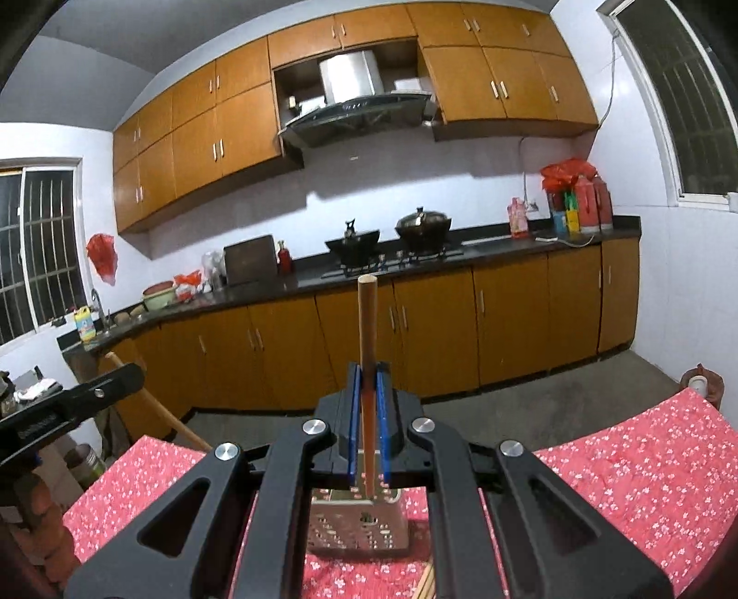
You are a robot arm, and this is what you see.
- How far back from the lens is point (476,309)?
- ~130.1 centimetres
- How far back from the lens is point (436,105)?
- ~128.0 centimetres
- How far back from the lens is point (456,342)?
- ~135.3 centimetres
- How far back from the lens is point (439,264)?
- ~126.4 centimetres
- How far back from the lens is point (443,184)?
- ~169.1 centimetres
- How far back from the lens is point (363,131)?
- ~157.4 centimetres
